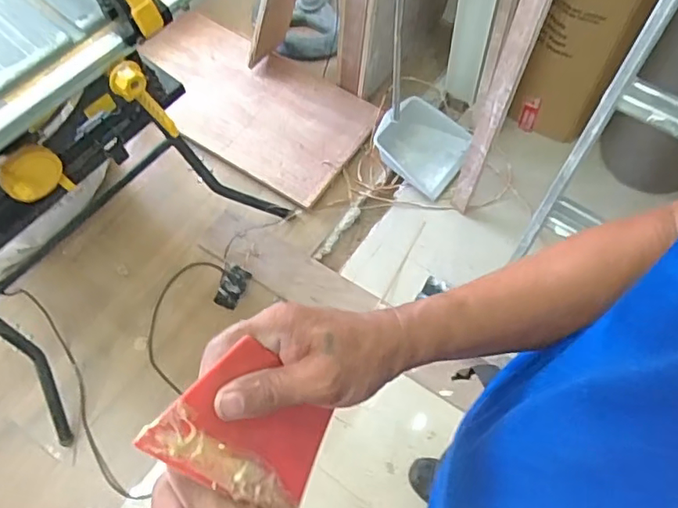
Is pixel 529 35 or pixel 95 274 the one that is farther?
pixel 95 274

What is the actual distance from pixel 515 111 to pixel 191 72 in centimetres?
104.8

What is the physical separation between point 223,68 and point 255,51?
0.399 feet

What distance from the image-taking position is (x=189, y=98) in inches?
72.10

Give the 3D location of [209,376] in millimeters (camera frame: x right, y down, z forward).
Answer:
(-75, 71, 325)

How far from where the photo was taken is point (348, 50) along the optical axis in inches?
65.53

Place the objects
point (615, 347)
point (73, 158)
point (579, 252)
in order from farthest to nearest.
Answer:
point (73, 158) → point (579, 252) → point (615, 347)

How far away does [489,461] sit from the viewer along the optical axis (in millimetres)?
336

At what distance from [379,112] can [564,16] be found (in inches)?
24.11

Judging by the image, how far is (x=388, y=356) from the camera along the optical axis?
0.360m

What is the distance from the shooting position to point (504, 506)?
0.299m

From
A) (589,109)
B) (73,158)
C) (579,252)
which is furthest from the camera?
(589,109)

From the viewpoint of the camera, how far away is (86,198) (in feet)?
5.240

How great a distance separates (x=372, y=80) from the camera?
169.7 cm

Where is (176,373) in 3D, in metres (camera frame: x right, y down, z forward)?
(-0.432, 0.319, 1.484)

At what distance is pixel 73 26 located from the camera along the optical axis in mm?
840

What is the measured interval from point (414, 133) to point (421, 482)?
3.248ft

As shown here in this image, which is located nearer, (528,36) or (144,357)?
(528,36)

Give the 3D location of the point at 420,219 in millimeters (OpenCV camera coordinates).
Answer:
(234, -100, 1600)

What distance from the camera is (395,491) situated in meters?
1.301

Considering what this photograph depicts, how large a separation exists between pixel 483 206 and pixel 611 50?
508mm

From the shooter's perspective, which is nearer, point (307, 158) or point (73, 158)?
point (73, 158)

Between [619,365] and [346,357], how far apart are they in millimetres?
152
